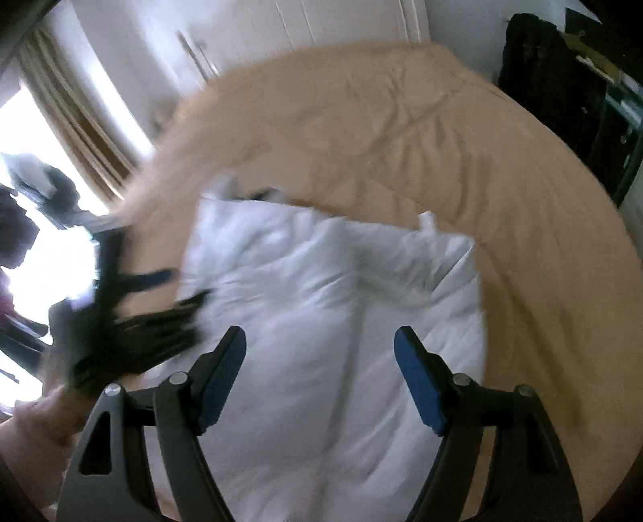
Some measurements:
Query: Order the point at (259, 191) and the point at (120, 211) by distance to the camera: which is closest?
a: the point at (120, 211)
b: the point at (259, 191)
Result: b
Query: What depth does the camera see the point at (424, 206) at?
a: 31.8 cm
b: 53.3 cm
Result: a
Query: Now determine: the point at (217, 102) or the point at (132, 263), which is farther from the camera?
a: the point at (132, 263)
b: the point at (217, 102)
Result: b
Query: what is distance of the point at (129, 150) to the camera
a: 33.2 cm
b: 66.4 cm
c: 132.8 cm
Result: c
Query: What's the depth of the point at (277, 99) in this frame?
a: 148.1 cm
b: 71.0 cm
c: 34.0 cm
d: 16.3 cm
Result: b
